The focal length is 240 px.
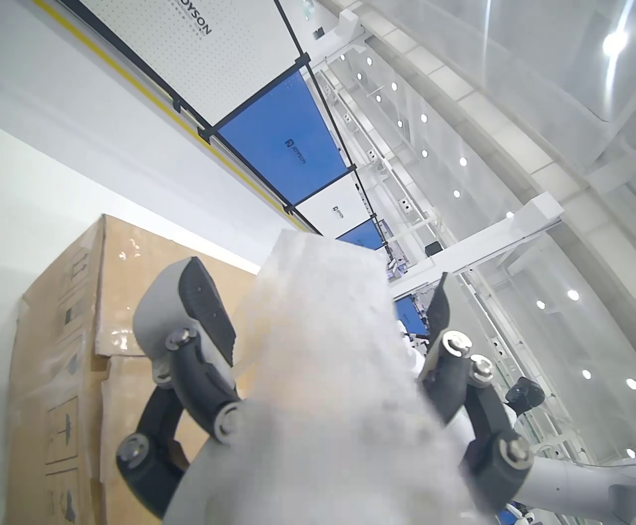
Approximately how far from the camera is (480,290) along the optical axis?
6.188m

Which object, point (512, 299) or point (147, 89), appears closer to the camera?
point (147, 89)

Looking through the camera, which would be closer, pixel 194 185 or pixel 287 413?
pixel 287 413

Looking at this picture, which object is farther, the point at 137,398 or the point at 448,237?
the point at 448,237

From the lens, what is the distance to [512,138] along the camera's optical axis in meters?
4.326

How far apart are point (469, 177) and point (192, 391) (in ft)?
21.765

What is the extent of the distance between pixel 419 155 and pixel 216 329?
746.1cm

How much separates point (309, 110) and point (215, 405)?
8.789 feet

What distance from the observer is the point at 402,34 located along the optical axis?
5497 millimetres

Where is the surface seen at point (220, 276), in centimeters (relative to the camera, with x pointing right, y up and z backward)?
(-12.2, -1.6, -27.9)

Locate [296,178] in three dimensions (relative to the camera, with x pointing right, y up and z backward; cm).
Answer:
(-34.0, 104.8, -294.3)

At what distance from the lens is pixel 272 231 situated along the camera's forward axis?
8.471 feet

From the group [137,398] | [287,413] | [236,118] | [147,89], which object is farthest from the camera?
[236,118]

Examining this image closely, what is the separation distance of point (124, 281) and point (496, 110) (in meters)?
6.432

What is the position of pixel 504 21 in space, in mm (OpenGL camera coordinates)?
(3060, 4115, -3533)

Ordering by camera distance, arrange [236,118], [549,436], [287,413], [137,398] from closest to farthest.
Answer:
[287,413] → [137,398] → [236,118] → [549,436]

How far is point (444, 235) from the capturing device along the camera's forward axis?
6248mm

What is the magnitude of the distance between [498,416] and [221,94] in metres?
2.523

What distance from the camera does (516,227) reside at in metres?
4.358

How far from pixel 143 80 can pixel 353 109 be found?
20.157 feet

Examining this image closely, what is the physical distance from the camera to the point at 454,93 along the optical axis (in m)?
4.863

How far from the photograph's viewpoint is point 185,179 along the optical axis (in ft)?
5.379

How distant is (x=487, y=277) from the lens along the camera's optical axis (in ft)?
19.875
